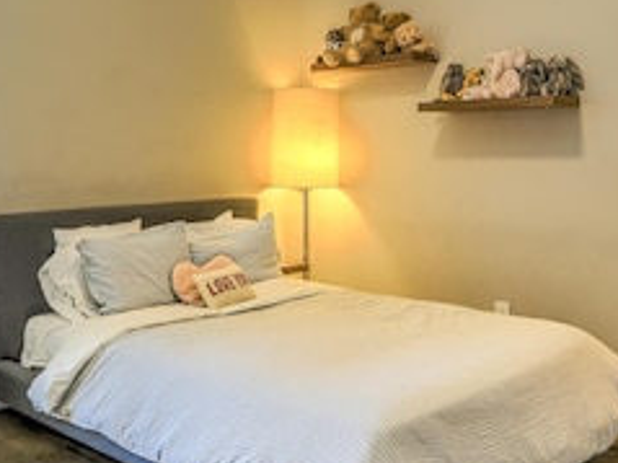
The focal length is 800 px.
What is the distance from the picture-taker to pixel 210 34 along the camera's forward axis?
4.57m

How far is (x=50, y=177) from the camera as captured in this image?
3.82m

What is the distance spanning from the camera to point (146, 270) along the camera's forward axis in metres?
3.52

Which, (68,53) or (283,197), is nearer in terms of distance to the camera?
(68,53)

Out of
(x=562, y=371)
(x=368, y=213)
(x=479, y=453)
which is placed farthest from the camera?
(x=368, y=213)

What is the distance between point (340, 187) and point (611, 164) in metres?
1.66

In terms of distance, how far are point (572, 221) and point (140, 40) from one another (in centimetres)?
241

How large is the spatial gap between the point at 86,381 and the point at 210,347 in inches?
21.7

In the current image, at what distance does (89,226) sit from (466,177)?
2.07 meters

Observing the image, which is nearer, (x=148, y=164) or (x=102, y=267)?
(x=102, y=267)

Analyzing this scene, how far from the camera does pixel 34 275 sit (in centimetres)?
358

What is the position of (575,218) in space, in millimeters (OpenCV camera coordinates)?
(1290, -75, 4125)

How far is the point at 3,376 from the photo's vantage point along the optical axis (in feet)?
11.2

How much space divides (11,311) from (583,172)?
111 inches

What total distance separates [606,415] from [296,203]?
2568 millimetres

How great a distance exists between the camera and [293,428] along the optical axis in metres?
2.36

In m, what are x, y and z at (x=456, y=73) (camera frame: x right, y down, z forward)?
(0.78, -0.87, 4.42)

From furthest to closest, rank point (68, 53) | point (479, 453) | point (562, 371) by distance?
1. point (68, 53)
2. point (562, 371)
3. point (479, 453)

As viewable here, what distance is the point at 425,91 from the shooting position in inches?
182

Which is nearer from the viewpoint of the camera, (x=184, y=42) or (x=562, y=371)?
(x=562, y=371)

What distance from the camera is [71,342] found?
3147mm

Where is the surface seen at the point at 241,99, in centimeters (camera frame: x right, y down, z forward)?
(-42, -81, 480)

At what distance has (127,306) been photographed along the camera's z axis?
340 centimetres
